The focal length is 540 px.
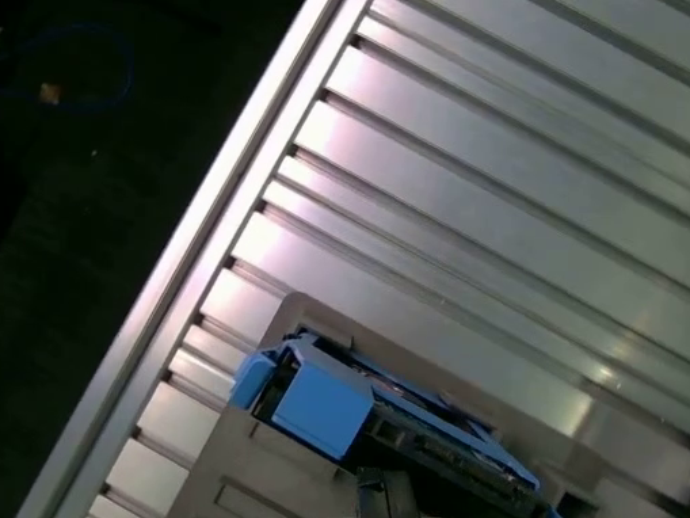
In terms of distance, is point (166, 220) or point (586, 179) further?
point (166, 220)

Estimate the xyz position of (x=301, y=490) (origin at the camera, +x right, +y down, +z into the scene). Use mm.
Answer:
(-26, 136, 311)

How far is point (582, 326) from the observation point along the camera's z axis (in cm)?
32.4

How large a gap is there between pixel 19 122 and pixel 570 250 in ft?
3.992

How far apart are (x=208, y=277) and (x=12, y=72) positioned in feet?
3.709

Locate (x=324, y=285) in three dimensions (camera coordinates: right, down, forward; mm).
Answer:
(-12, 16, 329)

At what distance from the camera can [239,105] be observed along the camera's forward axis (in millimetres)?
1153

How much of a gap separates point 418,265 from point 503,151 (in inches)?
3.47

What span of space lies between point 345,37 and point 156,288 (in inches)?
7.66

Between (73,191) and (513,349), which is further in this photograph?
(73,191)

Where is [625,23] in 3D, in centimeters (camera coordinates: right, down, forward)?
(17.5, -14.7, 33.5)

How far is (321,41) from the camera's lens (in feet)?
1.116

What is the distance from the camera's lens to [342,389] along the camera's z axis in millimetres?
168

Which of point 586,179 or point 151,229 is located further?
point 151,229

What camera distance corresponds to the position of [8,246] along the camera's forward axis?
113.9cm

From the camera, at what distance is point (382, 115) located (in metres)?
0.336

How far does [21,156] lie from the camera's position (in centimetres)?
115.5

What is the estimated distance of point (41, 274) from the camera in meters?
1.133

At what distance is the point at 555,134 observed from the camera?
13.07 inches

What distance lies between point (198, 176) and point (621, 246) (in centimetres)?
96.1

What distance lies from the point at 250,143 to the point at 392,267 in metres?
0.117
